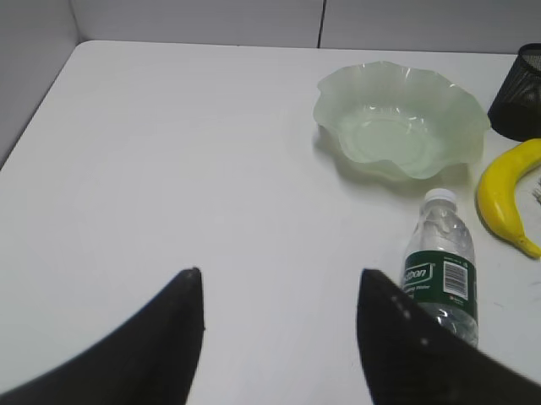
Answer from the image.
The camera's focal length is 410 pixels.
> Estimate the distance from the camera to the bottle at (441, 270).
33.6 centimeters
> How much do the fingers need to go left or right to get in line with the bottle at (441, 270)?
13.3 centimeters to the right
